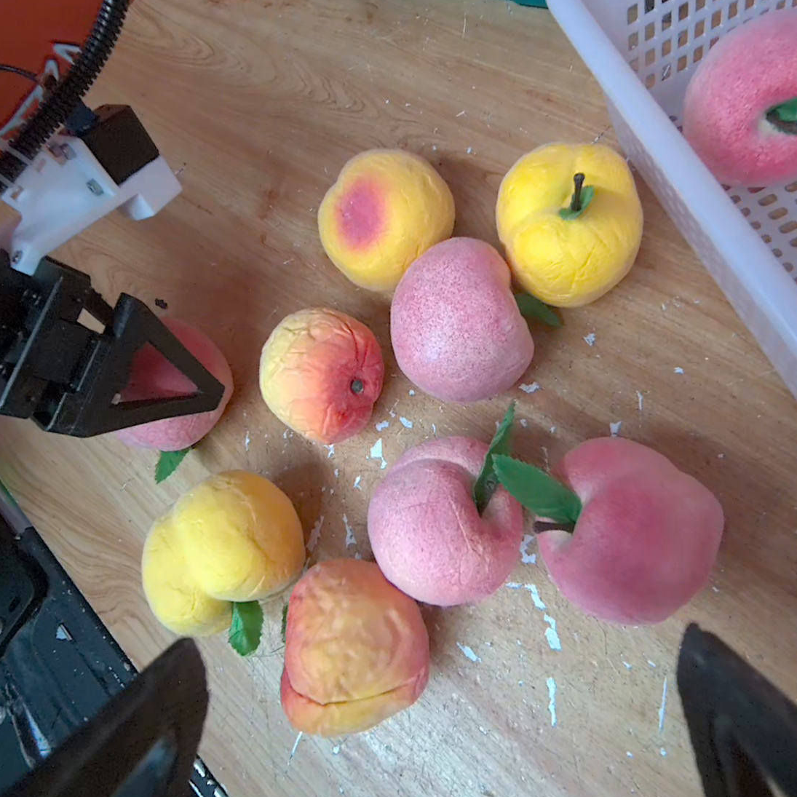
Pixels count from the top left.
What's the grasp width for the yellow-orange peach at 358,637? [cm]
About 6.5 centimeters.
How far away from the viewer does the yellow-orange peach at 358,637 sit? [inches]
About 8.5 inches.
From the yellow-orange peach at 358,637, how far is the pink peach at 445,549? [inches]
About 2.2 inches.
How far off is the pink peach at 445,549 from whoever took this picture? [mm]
About 207 millimeters.
